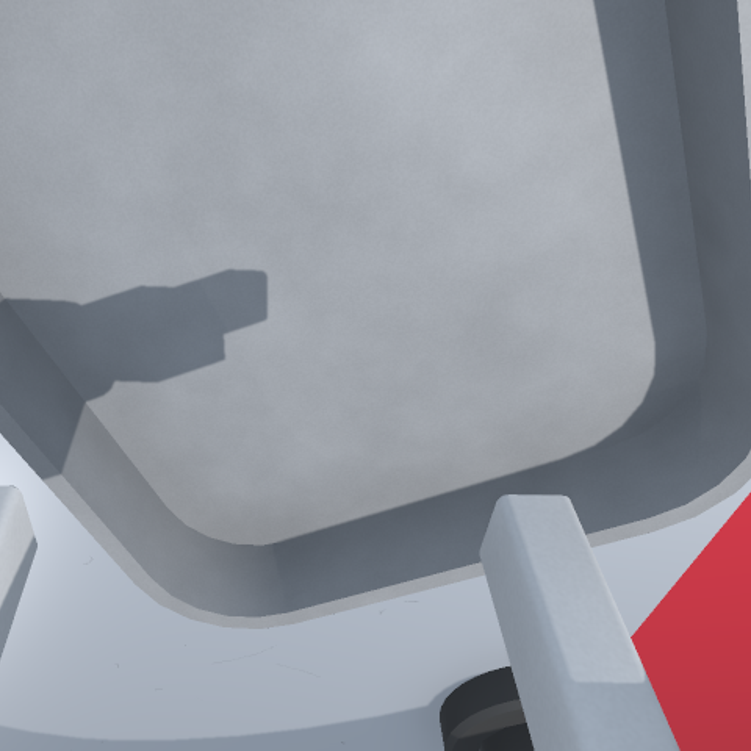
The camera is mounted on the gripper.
right of the claw: the tray at (x=318, y=263)? (Y/N)

Y

fingers to pixel (x=176, y=276) how far
Measure in cm.

11.4 cm

I need the approach-axis distance from the fingertips to the tray at (x=318, y=263). Measure in cm.

10.8 cm

In the left-right direction, how far is pixel (x=72, y=734) from the fingers? Measure in cm.

11.3 cm to the left

After going 30 cm forward, am I still short of pixel (x=166, y=432)? (Y/N)

N

Does aligning the hand with pixel (x=166, y=432) involve moving right? (Y/N)

N

Work out how far pixel (x=72, y=734) is from the camera's viewpoint. Measure in cm.

38.4 cm

